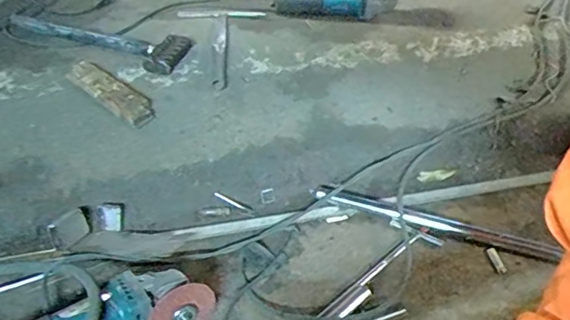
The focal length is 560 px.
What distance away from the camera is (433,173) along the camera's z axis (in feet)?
2.782

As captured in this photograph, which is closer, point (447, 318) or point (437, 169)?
point (447, 318)

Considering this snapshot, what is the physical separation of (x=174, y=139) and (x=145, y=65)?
196 mm

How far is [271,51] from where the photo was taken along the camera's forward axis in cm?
102.8

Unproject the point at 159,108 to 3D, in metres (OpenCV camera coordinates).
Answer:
(-0.199, -0.082, 0.894)

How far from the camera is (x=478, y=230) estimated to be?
30.41 inches

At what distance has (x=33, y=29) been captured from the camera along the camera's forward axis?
1.021 meters

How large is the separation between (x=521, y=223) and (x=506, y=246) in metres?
0.052

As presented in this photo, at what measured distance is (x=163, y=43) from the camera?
3.297ft

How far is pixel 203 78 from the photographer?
3.139ft

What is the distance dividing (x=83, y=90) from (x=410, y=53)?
573mm

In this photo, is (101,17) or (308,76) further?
(101,17)

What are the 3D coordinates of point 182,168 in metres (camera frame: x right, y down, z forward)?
(-0.148, 0.012, 0.814)

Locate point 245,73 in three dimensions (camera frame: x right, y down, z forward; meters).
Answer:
(-0.069, -0.151, 0.977)

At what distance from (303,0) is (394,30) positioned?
18.7 cm

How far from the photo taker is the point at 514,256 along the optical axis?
0.738 m

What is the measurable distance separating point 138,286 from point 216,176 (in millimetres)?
234

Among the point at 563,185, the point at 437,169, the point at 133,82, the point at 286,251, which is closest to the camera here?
the point at 563,185

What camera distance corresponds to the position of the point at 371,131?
0.872 m

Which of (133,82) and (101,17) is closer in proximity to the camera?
(133,82)

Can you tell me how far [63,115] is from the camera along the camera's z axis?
0.869 m

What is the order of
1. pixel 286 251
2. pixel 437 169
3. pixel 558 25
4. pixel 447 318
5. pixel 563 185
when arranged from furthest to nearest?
pixel 558 25 → pixel 437 169 → pixel 286 251 → pixel 447 318 → pixel 563 185

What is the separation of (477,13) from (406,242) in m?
0.611
